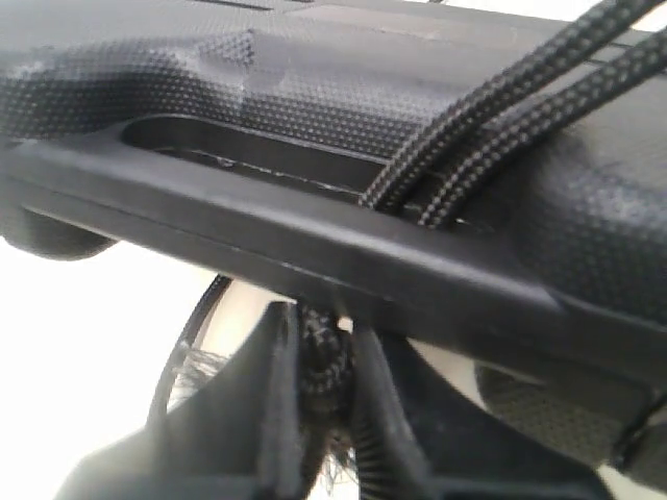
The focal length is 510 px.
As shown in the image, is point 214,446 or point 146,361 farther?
point 146,361

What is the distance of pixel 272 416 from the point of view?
7.0 cm

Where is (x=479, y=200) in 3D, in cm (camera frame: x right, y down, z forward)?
(3.0, -0.5, 10.3)

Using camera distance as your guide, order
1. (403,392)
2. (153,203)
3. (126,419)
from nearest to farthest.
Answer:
(403,392) → (153,203) → (126,419)

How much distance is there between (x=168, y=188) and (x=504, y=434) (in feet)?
0.25

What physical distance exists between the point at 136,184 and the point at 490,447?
0.270 feet

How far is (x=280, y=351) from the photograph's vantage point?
0.09 meters

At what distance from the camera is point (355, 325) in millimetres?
104

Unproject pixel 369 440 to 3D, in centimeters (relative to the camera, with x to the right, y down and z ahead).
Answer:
(0.6, 3.6, 8.6)

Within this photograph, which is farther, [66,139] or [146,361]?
[146,361]

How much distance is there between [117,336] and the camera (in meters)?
0.27

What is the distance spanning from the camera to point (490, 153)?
0.10 metres

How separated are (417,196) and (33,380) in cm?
25.2

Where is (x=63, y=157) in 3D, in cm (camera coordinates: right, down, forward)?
(-5.5, -1.4, 10.7)

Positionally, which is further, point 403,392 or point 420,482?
point 403,392

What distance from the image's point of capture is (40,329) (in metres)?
0.28

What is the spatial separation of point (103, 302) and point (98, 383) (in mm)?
44

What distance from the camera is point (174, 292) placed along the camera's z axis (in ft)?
0.90

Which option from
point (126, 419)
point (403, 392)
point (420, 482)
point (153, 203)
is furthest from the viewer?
point (126, 419)

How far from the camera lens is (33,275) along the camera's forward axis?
0.986 ft

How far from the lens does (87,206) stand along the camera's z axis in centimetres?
11.0

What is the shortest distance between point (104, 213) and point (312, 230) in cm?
4.6
